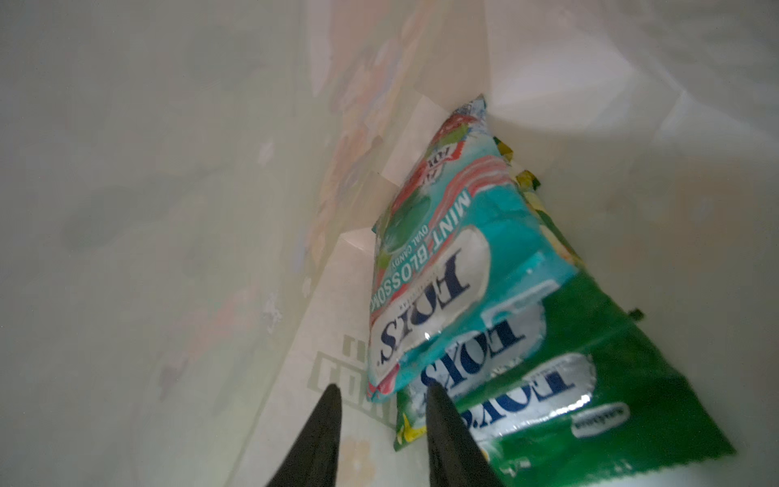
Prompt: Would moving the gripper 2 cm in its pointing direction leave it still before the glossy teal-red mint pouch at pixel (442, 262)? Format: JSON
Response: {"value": true}

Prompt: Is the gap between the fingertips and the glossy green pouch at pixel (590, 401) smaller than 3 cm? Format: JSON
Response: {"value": false}

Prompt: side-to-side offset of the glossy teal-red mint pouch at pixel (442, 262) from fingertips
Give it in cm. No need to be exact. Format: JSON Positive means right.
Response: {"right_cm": 3}

